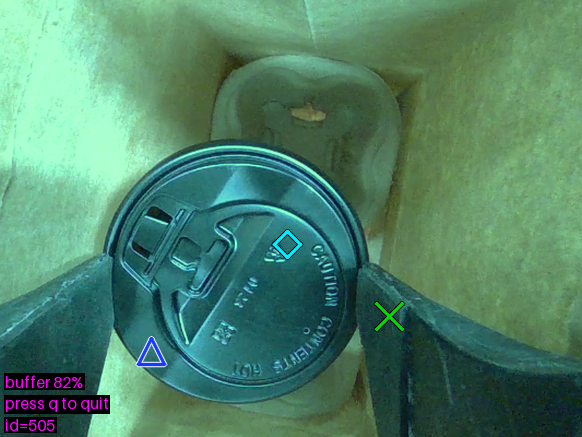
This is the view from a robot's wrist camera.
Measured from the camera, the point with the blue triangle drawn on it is 13.9cm away.
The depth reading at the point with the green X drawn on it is 10.9cm.
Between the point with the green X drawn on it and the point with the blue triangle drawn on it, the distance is 7.3cm.
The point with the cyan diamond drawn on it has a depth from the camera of 13.6cm.
